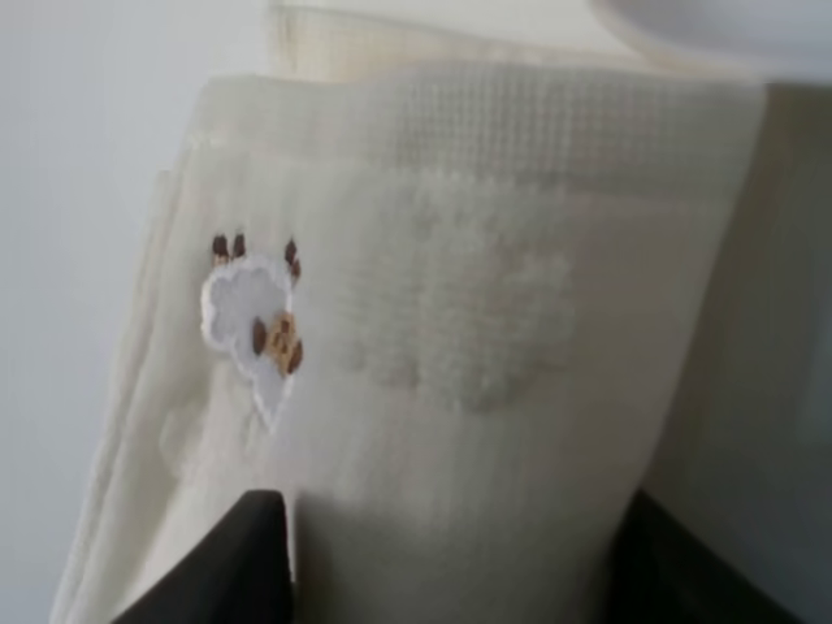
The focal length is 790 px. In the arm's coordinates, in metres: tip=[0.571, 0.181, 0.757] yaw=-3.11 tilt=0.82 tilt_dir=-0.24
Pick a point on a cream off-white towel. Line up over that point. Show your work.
Cream off-white towel: at (507, 230)
Going straight down, the gripper lands at: (435, 512)
Gap right in the image ≈ 0.015 m
Gap up in the image ≈ 0.045 m
Image right, in the arm's axes = (cos(yaw), sin(yaw)) = (cos(-3.11), sin(-3.11)) = (-1.000, -0.032)
Image up, in the arm's axes = (-sin(yaw), cos(yaw)) = (0.032, -1.000)
Move = gap right * image right + gap up * image up = 0.015 * (-1.000, -0.032) + 0.045 * (0.032, -1.000) = (-0.014, -0.045) m
New position = tip + move = (0.571, 0.181) + (-0.014, -0.045) = (0.557, 0.136) m
Distance to move = sqrt((-0.014)^2 + (-0.045)^2) = 0.047 m
Lined up already (within 0.02 m)? 0.047 >= 0.02, so no
